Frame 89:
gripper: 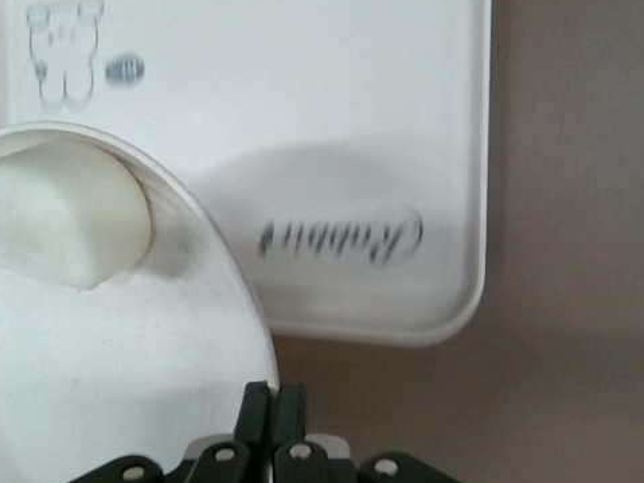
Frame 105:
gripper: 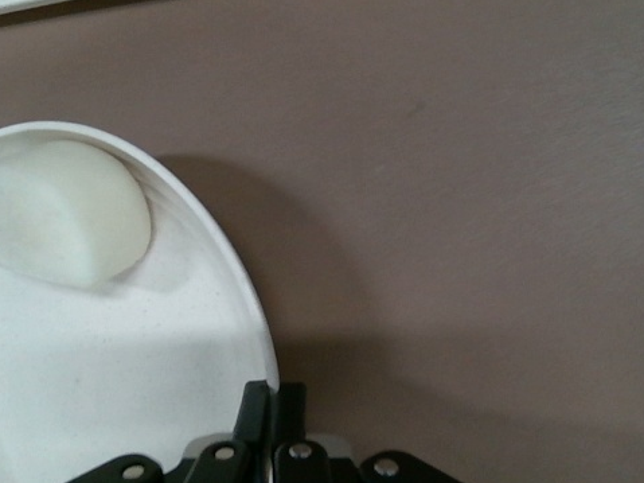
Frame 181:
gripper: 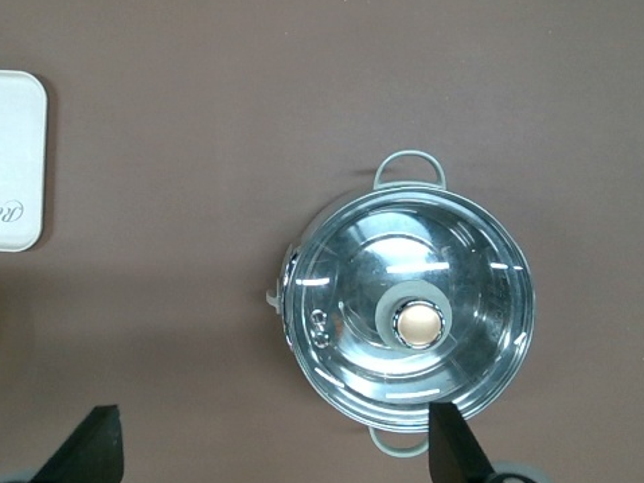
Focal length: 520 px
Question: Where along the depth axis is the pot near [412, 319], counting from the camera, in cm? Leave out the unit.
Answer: 47.1

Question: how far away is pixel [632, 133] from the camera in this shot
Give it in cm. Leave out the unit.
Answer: 63.0

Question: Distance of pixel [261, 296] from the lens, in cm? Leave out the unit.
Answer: 64.4

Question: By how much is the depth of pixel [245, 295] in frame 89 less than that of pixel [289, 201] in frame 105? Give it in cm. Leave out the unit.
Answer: 3.4

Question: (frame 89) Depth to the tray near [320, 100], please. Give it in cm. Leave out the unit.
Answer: 26.0

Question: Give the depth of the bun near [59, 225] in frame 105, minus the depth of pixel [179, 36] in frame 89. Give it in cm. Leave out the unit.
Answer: -11.4

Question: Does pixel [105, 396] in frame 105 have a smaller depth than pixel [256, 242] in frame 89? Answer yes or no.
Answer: Yes

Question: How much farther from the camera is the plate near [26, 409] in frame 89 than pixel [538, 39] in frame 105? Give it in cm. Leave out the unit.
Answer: 3.1

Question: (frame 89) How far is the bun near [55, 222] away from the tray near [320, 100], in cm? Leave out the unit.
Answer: 14.8

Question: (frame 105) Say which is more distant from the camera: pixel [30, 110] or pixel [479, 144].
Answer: pixel [30, 110]

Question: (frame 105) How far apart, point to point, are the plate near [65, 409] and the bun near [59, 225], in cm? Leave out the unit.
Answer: 9.1

